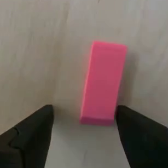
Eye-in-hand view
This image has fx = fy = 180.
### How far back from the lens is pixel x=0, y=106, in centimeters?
9.9cm

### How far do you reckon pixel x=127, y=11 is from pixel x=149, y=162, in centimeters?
7.5cm

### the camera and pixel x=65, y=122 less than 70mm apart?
no

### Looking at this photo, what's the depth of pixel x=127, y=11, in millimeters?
97mm

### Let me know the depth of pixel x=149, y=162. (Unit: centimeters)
7.2cm

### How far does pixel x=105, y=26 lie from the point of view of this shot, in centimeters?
9.7cm

